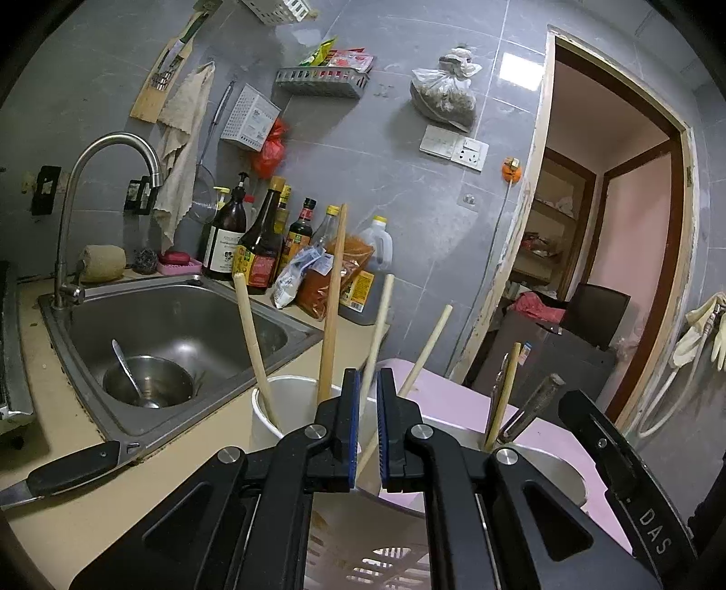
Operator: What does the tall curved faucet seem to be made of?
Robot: Shiny silver metal
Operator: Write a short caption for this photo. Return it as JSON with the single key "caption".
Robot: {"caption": "A kitchen counter with a sink, sauce bottles and white utensil holders, beside an open doorway"}
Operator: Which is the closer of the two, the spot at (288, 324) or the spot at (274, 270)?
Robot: Pretty sure it's the spot at (288, 324).
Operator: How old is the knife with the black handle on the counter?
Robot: The photo doesn't show how old the knife is, so I can't tell.
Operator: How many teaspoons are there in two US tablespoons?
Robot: There are 6 teaspoons in two US tablespoons.
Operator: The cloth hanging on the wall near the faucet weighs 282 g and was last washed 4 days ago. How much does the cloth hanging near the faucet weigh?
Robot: The hanging cloth weighs 282 g.
